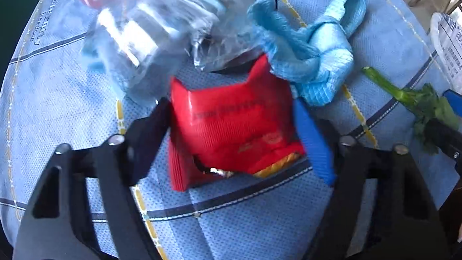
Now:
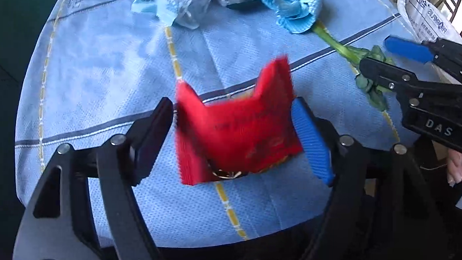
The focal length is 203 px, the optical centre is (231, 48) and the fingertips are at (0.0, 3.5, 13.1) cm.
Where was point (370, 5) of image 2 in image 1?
[405, 43]
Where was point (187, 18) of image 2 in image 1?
[143, 91]
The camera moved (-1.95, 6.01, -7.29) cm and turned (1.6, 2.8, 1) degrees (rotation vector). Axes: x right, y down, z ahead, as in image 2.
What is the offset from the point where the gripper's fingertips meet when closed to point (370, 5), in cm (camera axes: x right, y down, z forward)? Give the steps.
Match in image 1: (405, 43)
Lens distortion: too large to triangulate
Depth by eye ≈ 24.1 cm
Right of the camera ≈ 20.4 cm
Down from the camera ≈ -6.3 cm
From the fingertips = (right, down, depth) − fingertips = (20.4, -6.3, 24.1) − (0.0, 3.5, 13.1) = (20.4, -9.8, 11.0) cm
Between the fingers? no
